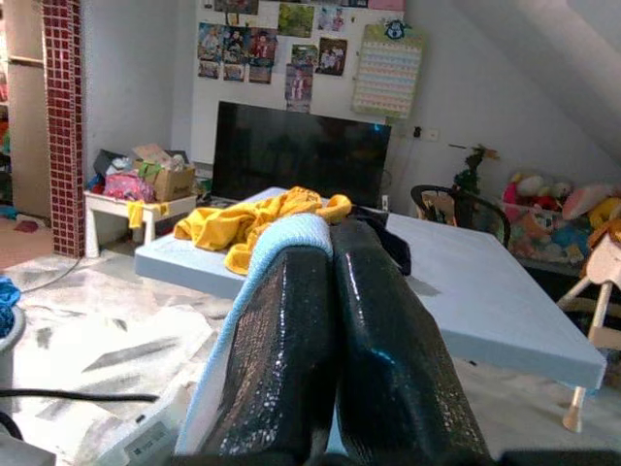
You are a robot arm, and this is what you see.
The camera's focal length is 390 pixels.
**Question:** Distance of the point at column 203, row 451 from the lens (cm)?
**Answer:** Roughly 7 centimeters.

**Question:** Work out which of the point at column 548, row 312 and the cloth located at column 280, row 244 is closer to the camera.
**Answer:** The cloth located at column 280, row 244.

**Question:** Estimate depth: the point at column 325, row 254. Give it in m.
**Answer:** Roughly 0.08 meters.

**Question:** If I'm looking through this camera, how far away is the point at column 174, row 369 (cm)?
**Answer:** Roughly 144 centimeters.

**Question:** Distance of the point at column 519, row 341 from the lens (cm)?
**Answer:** Roughly 60 centimeters.

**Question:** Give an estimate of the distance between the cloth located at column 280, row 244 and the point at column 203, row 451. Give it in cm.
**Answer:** Roughly 4 centimeters.

